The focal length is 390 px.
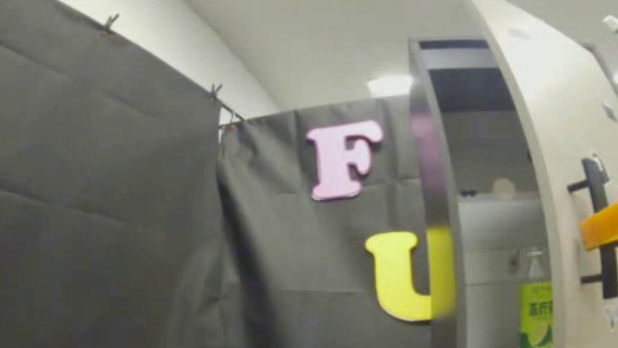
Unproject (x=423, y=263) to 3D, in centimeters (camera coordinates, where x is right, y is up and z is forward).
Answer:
(36.8, -30.4, 112.4)

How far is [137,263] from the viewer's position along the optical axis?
3.026ft

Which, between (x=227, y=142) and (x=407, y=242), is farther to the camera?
(x=227, y=142)

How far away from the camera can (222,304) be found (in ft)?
3.907

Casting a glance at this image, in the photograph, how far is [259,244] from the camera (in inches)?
50.76

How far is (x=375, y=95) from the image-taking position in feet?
11.123

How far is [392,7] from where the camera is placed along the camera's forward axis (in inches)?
102.17

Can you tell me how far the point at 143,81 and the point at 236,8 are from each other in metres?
1.824

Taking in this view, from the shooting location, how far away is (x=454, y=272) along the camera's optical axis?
50.5 cm

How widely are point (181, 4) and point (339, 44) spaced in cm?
132.9

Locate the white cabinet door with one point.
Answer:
(573, 289)

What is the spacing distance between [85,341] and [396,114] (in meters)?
1.383

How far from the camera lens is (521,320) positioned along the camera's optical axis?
520mm

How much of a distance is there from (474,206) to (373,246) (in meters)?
0.465

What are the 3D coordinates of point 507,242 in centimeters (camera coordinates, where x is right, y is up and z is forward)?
(45.6, -15.1, 76.4)

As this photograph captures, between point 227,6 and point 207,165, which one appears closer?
point 207,165

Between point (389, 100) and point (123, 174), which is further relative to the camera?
point (389, 100)

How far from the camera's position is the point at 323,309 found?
1.110 m
